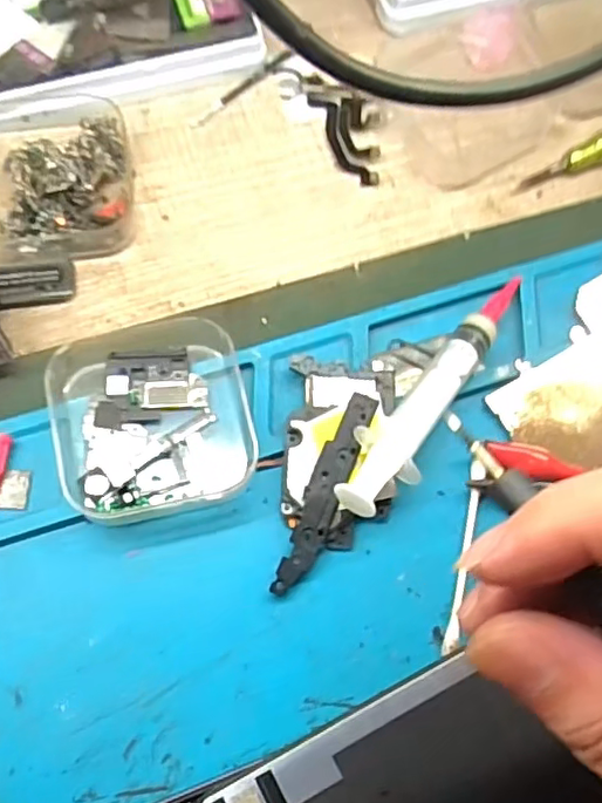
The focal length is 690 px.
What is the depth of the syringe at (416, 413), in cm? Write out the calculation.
Edge pixels: (514, 277), (349, 511)
Actual span ≈ 9.7 cm
Span in pixels = √((514 - 349)² + (511 - 277)²) = 286 px
Depth = focal length × actual span / span in pixels = 690 × 9.7 / 286 = 23.4 cm
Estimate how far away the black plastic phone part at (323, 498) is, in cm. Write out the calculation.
Edge pixels: (356, 393), (284, 595)
Actual span ≈ 7.0 cm
Span in pixels = √((356 - 284)² + (595 - 393)²) = 214 px
Depth = focal length × actual span / span in pixels = 690 × 7.0 / 214 = 22.6 cm
